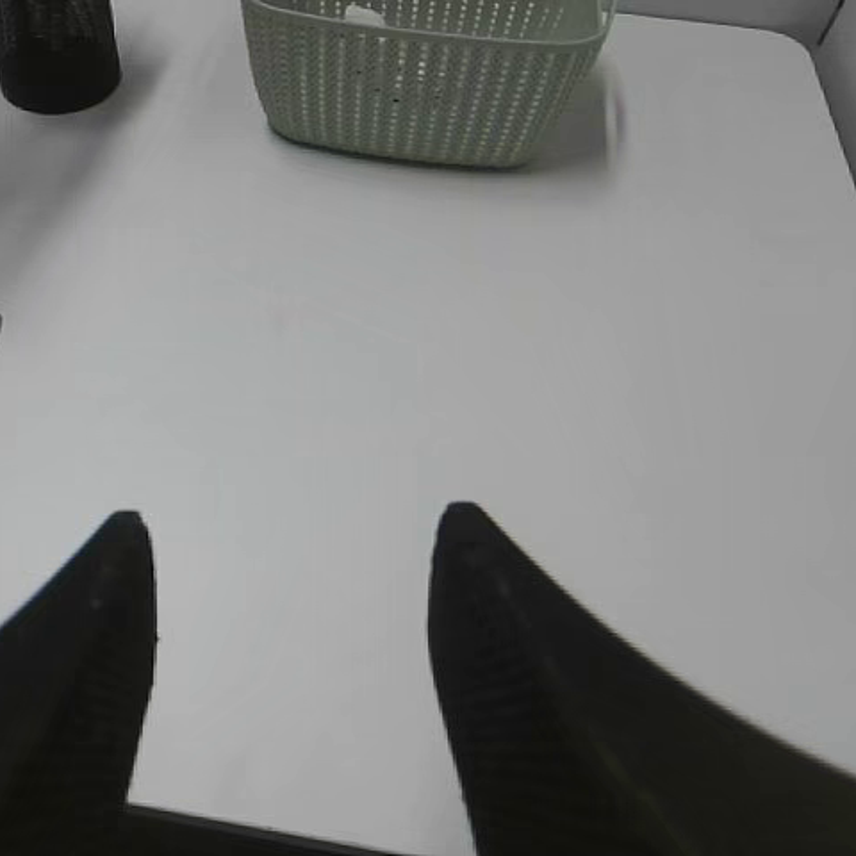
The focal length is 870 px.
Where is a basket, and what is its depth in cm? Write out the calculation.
Position in the image: (464, 81)
Edge pixels: (255, 83), (576, 83)
Span in the image = 576 − 255 = 321 px
Physical span ≈ 17.6 cm
Depth = focal length × physical span / span in the image = 870 × 17.6 / 321 = 47.7 cm
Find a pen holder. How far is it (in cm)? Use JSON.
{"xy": [50, 45], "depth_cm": 50.9}
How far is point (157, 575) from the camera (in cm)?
35.2
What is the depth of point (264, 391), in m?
0.410
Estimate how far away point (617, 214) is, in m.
0.493
